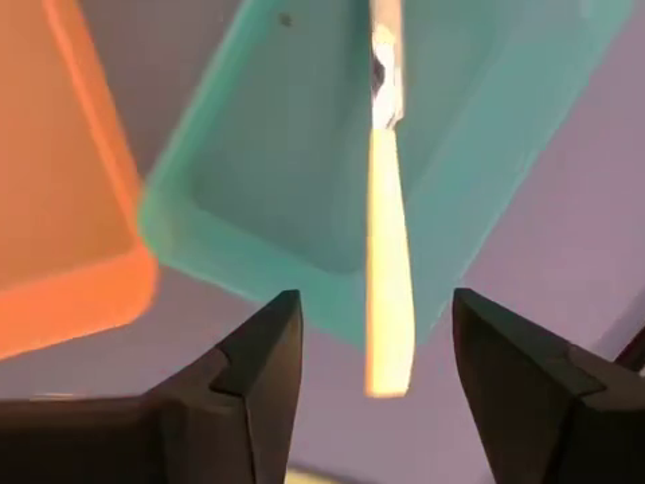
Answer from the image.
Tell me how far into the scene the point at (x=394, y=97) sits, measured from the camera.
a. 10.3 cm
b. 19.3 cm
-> b
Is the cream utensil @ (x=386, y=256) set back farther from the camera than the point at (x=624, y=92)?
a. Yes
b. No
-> b
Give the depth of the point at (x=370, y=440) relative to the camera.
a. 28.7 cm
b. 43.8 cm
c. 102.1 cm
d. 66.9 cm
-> a
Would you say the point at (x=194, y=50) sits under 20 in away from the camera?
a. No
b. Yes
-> b
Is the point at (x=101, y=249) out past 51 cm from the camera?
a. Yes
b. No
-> b
